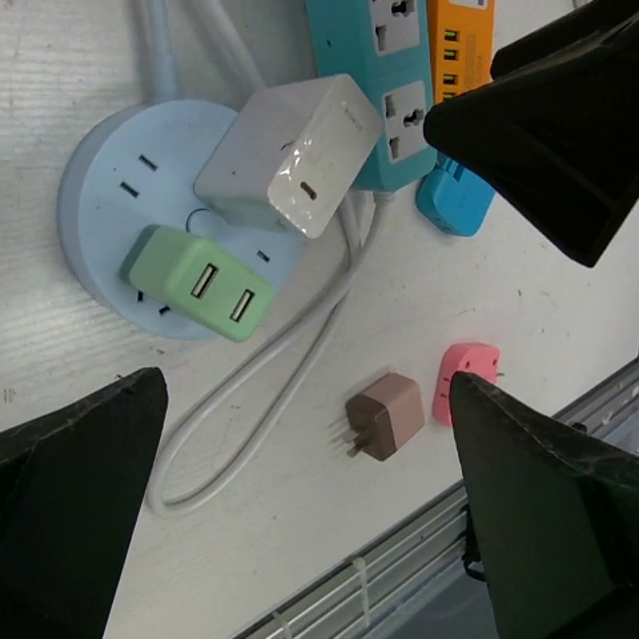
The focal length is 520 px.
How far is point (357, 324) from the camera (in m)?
0.333
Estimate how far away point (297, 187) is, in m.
0.180
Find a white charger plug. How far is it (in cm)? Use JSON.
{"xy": [296, 153], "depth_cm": 17.6}
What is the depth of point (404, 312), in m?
0.357
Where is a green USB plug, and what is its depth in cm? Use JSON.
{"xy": [200, 284], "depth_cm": 17.9}
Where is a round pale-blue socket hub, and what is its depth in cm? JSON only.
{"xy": [109, 173], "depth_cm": 19.3}
